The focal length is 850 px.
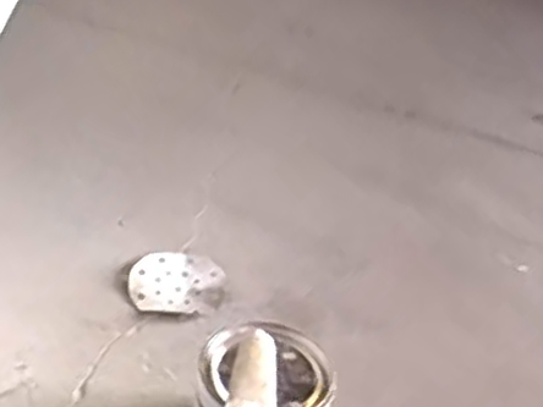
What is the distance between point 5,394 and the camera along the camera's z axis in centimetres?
102.8

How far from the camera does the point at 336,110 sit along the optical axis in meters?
1.662

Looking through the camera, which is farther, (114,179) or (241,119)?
(241,119)

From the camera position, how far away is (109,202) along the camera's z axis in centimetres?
137.0

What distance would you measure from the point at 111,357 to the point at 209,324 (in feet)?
0.484

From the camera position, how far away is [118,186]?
1.404m

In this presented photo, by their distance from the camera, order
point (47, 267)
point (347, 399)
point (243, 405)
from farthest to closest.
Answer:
point (47, 267), point (347, 399), point (243, 405)

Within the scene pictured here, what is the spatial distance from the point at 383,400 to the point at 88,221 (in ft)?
1.744

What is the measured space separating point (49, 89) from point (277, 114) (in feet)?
1.444

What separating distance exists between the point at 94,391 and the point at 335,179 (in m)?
0.614

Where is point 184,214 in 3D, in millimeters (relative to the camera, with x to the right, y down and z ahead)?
(-142, 18, 1377)

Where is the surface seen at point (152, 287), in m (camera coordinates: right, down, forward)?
(-0.172, 0.122, 1.219)

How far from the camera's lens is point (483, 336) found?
1.239 metres

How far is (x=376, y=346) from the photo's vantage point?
3.854ft

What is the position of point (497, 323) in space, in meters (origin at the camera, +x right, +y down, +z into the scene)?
(0.314, 0.170, 1.263)

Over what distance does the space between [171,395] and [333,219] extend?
0.443 metres

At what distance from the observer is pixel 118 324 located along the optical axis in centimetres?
114.2

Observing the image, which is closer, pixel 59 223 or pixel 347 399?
pixel 347 399

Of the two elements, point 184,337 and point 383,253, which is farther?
point 383,253

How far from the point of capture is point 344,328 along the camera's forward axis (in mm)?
1196

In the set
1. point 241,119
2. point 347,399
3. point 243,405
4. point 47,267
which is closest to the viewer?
point 243,405

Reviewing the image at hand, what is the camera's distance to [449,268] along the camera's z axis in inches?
53.00

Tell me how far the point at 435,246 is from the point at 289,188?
323mm
